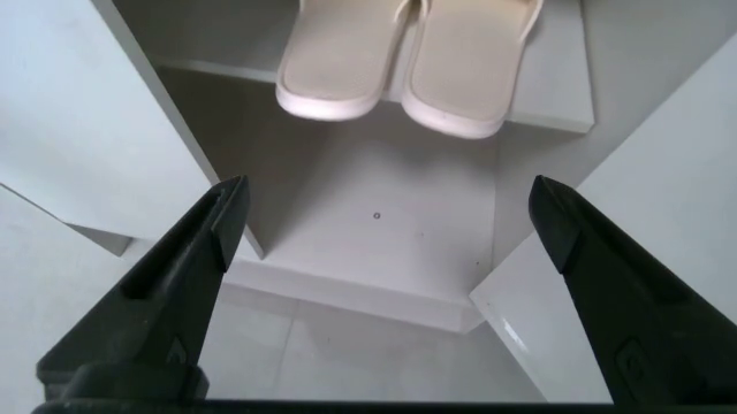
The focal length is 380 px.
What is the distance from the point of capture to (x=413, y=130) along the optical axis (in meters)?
0.488

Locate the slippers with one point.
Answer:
[463,67]

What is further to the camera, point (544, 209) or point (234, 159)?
point (234, 159)

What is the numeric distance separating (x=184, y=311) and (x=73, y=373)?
23 millimetres

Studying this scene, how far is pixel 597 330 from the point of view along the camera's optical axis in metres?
0.092

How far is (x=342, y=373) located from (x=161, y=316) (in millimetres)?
454

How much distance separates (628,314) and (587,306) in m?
0.016

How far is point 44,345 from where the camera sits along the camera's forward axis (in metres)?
0.518

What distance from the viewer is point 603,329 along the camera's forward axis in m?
0.089

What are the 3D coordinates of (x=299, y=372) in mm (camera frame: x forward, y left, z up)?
(487, 87, -216)

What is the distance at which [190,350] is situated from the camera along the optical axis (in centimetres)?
8.6

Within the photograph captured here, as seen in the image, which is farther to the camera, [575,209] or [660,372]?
[575,209]

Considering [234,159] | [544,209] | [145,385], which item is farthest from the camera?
[234,159]

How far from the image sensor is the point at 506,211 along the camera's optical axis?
1.331 feet

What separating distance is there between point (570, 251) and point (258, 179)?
424 mm

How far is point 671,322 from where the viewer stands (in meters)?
0.071

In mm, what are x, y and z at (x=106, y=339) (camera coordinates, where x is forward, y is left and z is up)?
(66, 46, -24)

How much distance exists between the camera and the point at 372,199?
450 mm
